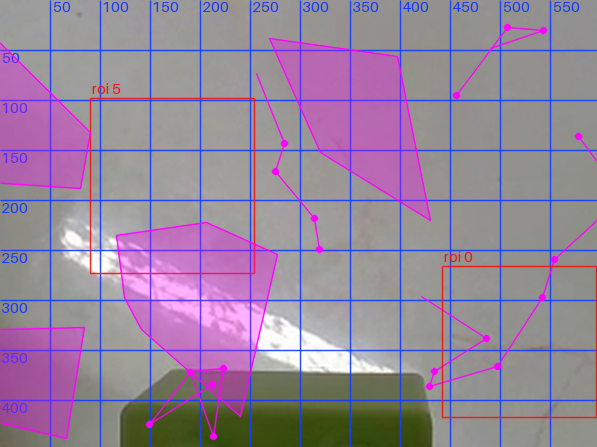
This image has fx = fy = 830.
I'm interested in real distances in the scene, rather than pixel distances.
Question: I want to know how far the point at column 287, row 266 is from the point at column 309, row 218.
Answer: approximately 1.6 centimetres

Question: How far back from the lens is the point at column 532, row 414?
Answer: approximately 23.8 centimetres

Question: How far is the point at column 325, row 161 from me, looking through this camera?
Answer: approximately 21.8 centimetres

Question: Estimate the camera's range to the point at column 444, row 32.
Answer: approximately 20.4 centimetres

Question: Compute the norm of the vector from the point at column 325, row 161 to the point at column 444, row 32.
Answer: approximately 4.4 centimetres

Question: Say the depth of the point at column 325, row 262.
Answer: approximately 22.8 centimetres

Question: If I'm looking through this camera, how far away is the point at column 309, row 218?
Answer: approximately 22.4 centimetres

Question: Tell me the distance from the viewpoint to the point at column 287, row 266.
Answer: approximately 23.0 centimetres

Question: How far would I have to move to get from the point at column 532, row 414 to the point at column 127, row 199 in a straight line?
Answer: approximately 12.9 centimetres

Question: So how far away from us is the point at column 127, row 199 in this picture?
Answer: approximately 22.7 centimetres

